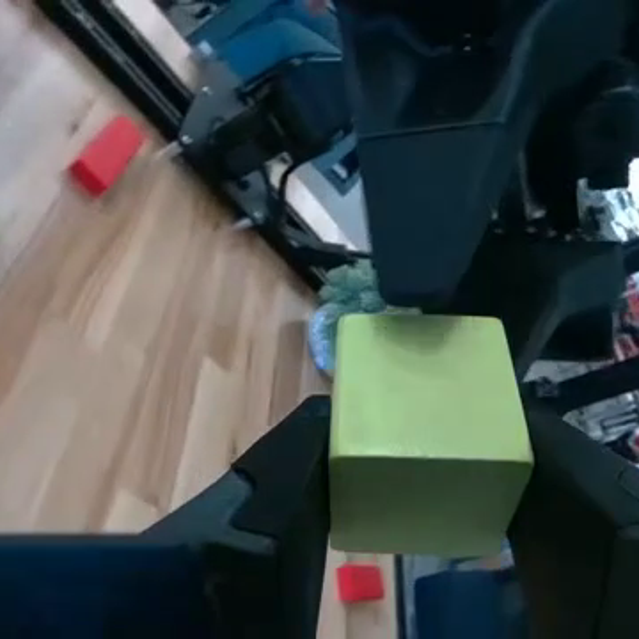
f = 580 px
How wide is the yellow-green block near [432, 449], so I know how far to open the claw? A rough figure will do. approx. 3 cm
